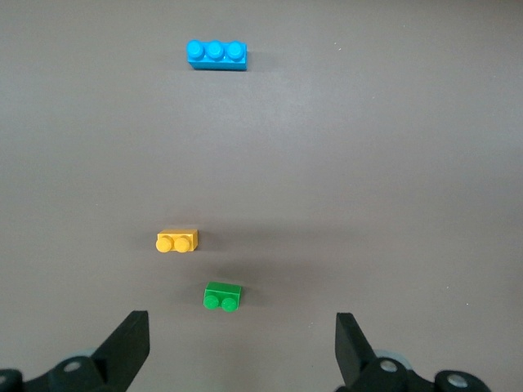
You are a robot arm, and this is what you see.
The distance separating the green two-stud brick at (221, 296) from the fingertips is 41 centimeters.
Along the tool axis, the blue three-stud brick at (216, 55) sits beyond the tool tip by 35 centimeters.
Pointing the fingers straight at the blue three-stud brick at (216, 55) calls for a shift of 6 centimeters to the left and 26 centimeters up.
